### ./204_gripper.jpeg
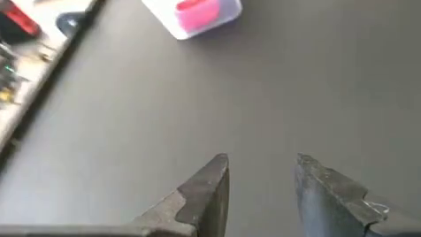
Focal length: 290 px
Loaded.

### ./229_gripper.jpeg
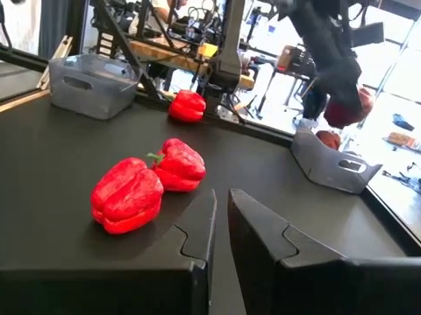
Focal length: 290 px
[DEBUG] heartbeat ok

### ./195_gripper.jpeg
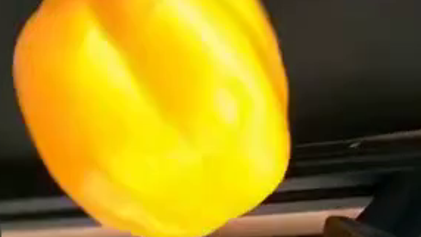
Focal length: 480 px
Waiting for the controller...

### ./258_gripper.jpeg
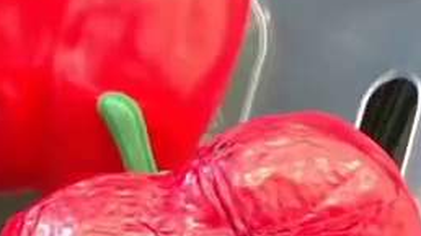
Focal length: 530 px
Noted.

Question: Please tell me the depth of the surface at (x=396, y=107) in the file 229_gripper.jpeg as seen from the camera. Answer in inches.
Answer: Around 153.6 inches

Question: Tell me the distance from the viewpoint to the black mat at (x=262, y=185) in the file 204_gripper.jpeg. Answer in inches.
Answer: Around 11.5 inches

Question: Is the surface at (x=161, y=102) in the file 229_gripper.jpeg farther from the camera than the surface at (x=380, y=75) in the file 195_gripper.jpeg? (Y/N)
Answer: Y

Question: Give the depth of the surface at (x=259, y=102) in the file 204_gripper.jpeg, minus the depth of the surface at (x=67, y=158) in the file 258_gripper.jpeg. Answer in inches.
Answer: 9.6 inches

